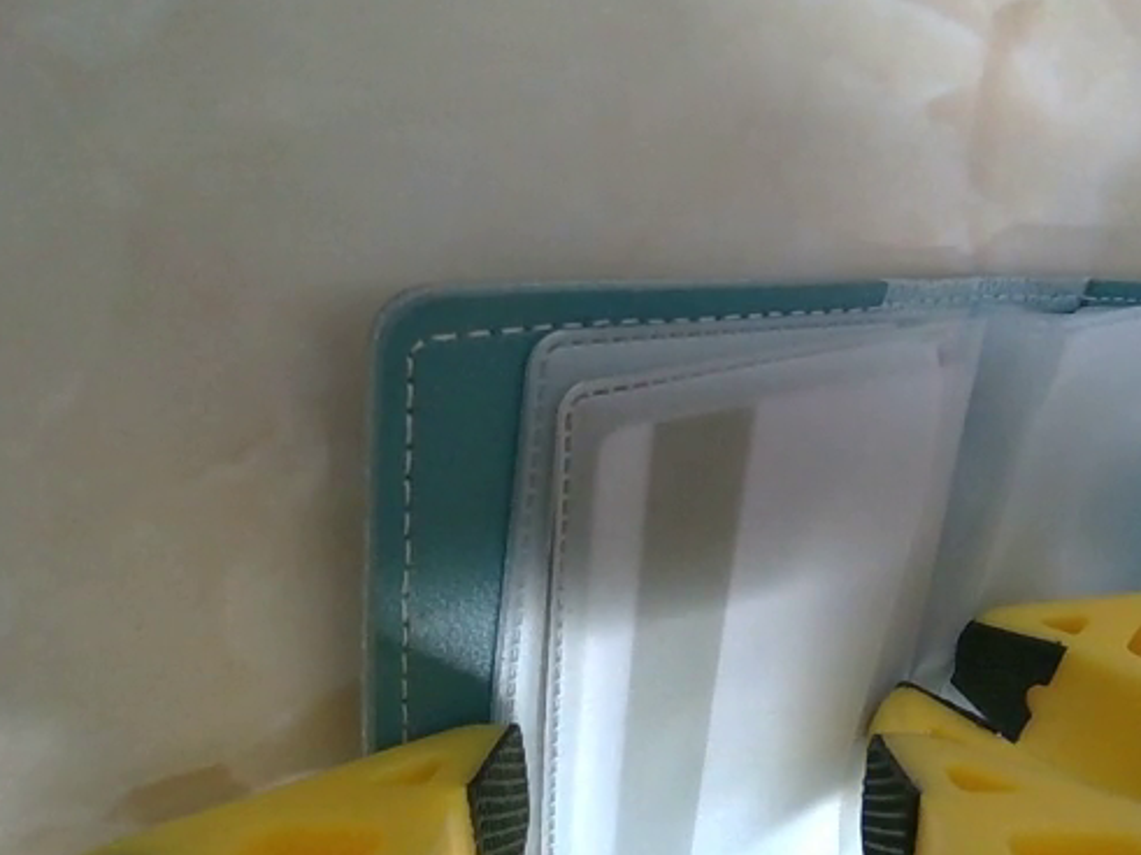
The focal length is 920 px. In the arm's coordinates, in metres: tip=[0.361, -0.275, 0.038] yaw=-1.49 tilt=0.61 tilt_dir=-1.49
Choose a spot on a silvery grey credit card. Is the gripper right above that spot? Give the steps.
Silvery grey credit card: pixel (705, 644)
Going straight down, the gripper lands at: (631, 702)
Offset right in the image ≈ 0.009 m
Offset up in the image ≈ 0.004 m
Image right, in the arm's axes = (cos(yaw), sin(yaw)) = (cos(-1.49), sin(-1.49)) = (0.081, -0.997)
Image up, in the arm's axes = (-sin(yaw), cos(yaw)) = (0.997, 0.081)
Move = offset right × image right + offset up × image up = 0.009 × (0.081, -0.997) + 0.004 × (0.997, 0.081) = (0.005, -0.009) m
New position = tip + move = (0.361, -0.275) + (0.005, -0.009) = (0.366, -0.284) m
Length of the move = √(0.005² + (-0.009)²) = 0.010 m
Lined up (within 0.02 m)? 0.010 < 0.02, so yes
